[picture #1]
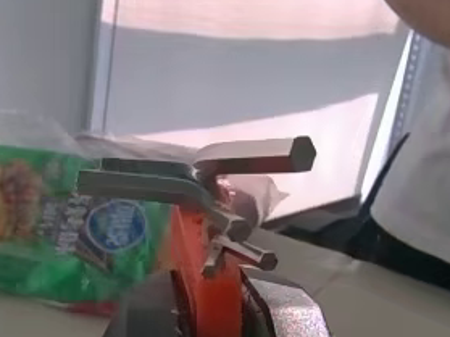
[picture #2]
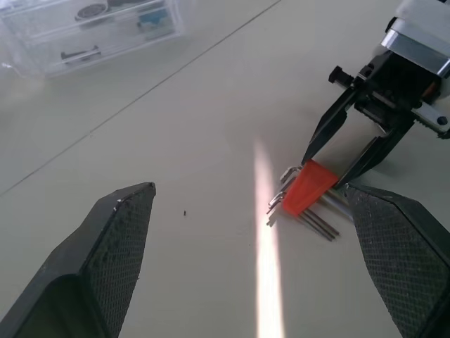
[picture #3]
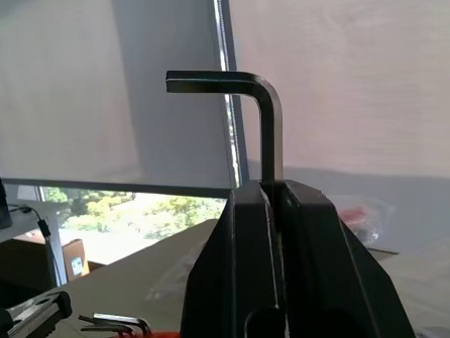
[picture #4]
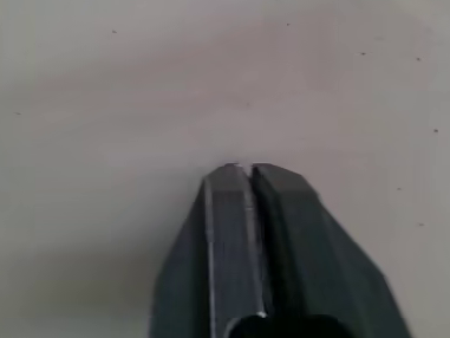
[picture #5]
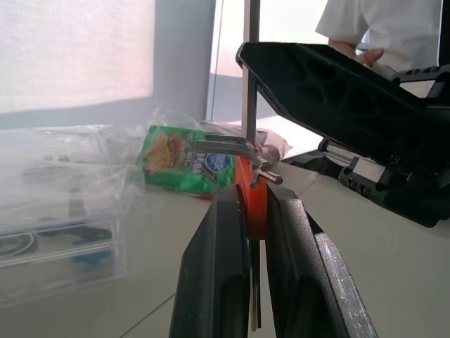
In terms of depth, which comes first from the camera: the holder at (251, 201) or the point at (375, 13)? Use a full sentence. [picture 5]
Of the two, the holder at (251, 201) and the point at (375, 13), the one nearest the camera is the holder at (251, 201).
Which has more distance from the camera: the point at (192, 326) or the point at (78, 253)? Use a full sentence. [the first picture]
Depth comparison of the point at (78, 253) and the point at (192, 326): the farther is the point at (78, 253).
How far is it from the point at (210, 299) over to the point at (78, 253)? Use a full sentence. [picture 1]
The point at (210, 299) and the point at (78, 253) are 16.9 in apart.
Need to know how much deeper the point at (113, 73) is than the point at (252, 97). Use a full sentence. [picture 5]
The distance from the camera to the point at (113, 73) minus the distance to the point at (252, 97) comes out to 25.8 in.
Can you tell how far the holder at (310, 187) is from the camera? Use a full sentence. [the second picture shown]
From where the picture was taken, the holder at (310, 187) is about 8.3 in away.
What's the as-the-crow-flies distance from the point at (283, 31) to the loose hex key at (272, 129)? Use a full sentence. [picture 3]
Measured in 3D, the distance from the point at (283, 31) to the loose hex key at (272, 129) is 29.7 in.
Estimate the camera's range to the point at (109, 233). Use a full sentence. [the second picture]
Looking through the camera, the point at (109, 233) is about 2.6 in away.
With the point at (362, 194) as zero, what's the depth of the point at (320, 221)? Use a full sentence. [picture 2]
Relative to the camera, the point at (320, 221) is deeper than the point at (362, 194) by 4.2 in.
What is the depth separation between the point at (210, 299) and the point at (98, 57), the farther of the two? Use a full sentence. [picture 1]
The point at (98, 57) is farther from the camera than the point at (210, 299) by 38.6 in.
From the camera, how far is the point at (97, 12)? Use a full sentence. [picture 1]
Relative to the camera, the point at (97, 12) sits at a depth of 41.0 in.
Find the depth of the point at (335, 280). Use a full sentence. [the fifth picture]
The image puts the point at (335, 280) at a depth of 2.4 in.
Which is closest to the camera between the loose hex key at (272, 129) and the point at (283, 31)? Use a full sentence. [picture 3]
From the camera's viewpoint, the closer of the loose hex key at (272, 129) and the point at (283, 31) is the loose hex key at (272, 129).
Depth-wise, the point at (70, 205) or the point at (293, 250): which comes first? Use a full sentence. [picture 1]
Looking at the point at (70, 205) and the point at (293, 250), what sits nearer the lens is the point at (70, 205).
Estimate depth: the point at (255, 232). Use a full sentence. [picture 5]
The distance between the lens and the point at (255, 232) is 3.2 in.
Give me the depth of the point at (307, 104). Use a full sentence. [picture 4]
The distance from the camera to the point at (307, 104) is 4.4 in.
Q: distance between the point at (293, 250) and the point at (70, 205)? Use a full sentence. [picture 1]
The Euclidean distance from the point at (293, 250) to the point at (70, 205) measures 11.8 in.
